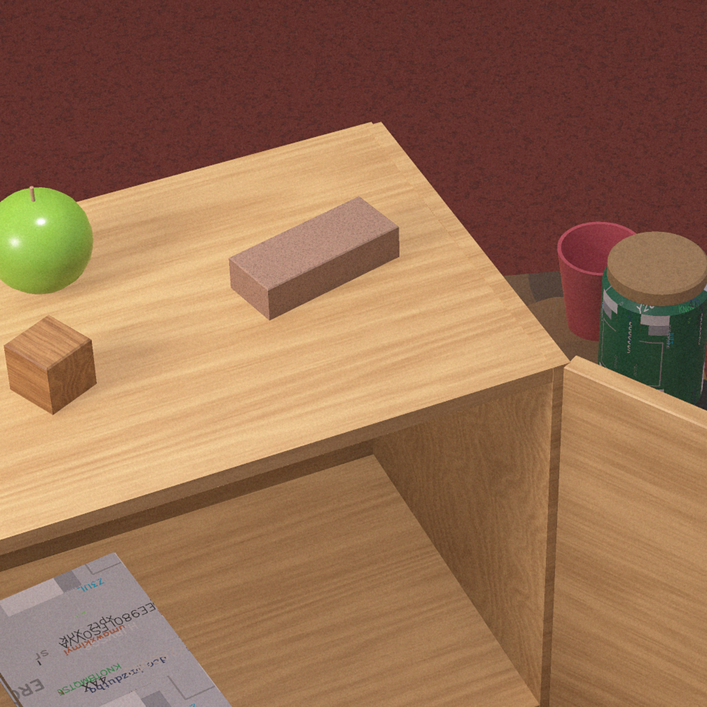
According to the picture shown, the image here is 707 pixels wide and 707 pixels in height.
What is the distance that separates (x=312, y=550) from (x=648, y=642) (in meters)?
0.312

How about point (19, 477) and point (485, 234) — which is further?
point (485, 234)

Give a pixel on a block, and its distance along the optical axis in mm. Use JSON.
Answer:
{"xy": [50, 364], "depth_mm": 1438}

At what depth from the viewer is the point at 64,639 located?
1.717 metres

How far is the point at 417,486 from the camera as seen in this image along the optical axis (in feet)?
5.890

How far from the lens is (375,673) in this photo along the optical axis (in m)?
1.704

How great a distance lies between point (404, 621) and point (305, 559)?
0.095 m

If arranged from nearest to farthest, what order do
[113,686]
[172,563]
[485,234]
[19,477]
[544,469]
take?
[19,477], [544,469], [113,686], [172,563], [485,234]

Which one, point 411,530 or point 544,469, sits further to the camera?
point 411,530

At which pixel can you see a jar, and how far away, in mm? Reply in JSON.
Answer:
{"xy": [656, 313], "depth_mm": 1839}

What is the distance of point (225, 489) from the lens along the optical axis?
1.831 metres

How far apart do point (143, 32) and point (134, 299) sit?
7.479ft

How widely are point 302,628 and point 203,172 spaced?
0.335 m

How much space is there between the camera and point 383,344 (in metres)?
1.502

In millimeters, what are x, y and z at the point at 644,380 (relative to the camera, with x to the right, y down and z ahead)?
(222, 20, 1881)

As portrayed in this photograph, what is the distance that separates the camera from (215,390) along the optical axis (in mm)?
1473

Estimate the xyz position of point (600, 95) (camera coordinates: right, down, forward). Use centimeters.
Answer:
(36.2, -37.8, 361.1)

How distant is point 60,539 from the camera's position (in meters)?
1.792

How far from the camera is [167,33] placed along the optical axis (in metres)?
3.764
